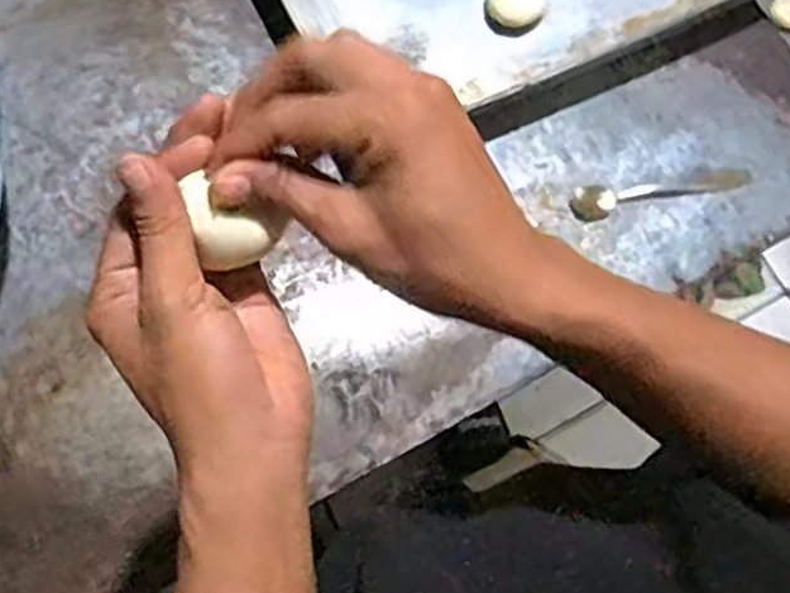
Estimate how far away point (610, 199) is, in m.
0.771
